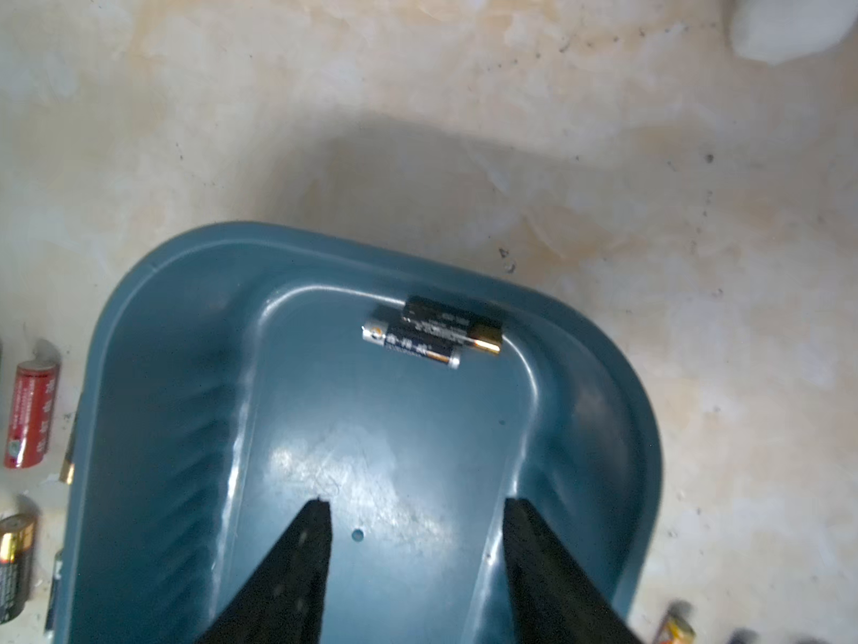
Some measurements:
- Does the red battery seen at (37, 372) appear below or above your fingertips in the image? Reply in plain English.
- The red battery seen at (37, 372) appears above the fingertips in the image.
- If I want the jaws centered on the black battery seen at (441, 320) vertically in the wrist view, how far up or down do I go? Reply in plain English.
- Offset is 19 mm up.
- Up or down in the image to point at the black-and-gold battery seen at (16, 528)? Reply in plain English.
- I'd say down.
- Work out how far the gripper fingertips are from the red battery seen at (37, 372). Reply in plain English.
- I estimate 191 mm.
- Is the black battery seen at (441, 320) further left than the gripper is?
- Nope
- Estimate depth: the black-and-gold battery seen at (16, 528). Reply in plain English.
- 183 mm or so.
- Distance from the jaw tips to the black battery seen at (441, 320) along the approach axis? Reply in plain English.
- Around 71 mm forward.
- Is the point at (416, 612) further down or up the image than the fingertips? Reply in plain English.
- The point at (416, 612) is further down in the image.
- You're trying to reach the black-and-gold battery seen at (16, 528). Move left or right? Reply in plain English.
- Left!
